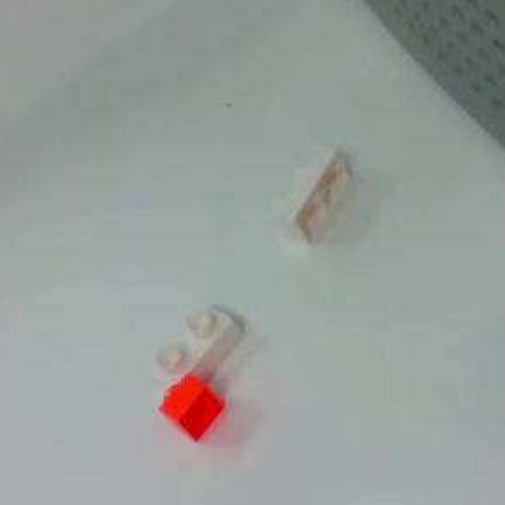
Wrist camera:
Any idea how wide the red block near (192, 407) is? No need to be exact.
About 18 mm.
how long is the white block near (322, 187)
No need to be exact.
About 35 mm.
Need depth of the red block near (192, 407) from the camera. No need to be exact.
About 335 mm.
Say how far the white block near (322, 187) is from the red block near (192, 407). No need to be exact.
About 93 mm.
